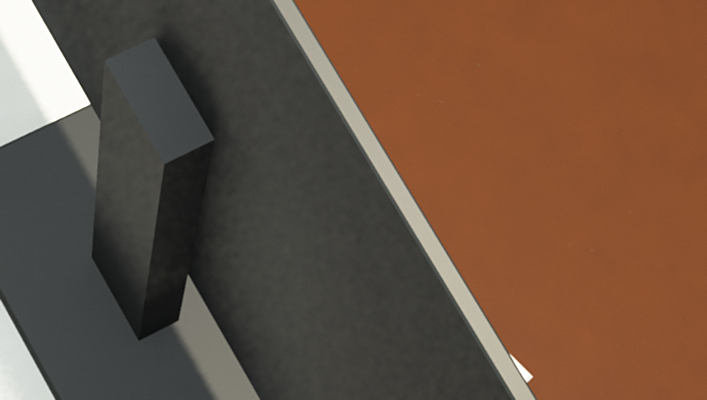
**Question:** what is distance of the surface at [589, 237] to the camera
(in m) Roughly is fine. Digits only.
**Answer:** 2.3

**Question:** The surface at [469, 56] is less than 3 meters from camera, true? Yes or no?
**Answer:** Yes.

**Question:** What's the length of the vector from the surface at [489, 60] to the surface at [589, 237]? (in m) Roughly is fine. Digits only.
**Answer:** 0.2

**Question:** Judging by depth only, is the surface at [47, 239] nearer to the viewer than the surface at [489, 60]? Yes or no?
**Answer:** Yes.

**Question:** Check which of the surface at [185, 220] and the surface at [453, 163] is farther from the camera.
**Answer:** surface at [453, 163]

